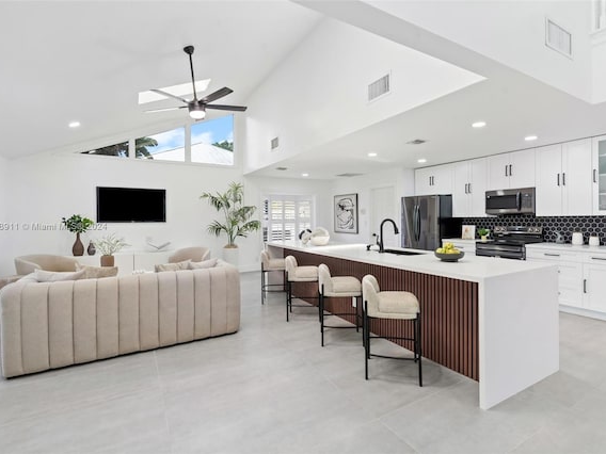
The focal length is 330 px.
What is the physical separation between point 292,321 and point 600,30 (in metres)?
4.38

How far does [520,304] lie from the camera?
7.80 feet

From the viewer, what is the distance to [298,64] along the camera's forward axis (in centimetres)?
536

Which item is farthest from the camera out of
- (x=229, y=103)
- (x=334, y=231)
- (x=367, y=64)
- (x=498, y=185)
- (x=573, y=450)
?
(x=334, y=231)

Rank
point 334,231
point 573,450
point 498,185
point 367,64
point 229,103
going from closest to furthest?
1. point 573,450
2. point 367,64
3. point 498,185
4. point 229,103
5. point 334,231

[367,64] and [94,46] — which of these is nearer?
[94,46]

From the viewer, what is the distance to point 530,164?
4.81m

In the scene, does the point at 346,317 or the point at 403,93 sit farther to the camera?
the point at 346,317

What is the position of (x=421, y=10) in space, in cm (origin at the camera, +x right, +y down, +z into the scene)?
(66, -120, 179)

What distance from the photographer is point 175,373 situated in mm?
2801

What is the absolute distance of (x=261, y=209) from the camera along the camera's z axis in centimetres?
834

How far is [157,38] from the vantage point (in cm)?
315

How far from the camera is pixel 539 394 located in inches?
91.6

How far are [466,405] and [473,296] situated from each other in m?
0.76

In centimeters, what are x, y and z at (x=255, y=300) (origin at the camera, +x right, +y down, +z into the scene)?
(-75, 116, 522)

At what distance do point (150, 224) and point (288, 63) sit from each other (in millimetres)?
4287

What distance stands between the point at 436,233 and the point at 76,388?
543 centimetres

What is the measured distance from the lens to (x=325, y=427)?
2.01 meters

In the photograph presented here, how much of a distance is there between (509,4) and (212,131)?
671 centimetres

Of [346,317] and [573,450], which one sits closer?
[573,450]

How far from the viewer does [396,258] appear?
127 inches

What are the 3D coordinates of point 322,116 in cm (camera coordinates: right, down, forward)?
(28, -157, 466)

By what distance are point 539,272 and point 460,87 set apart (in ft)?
5.23
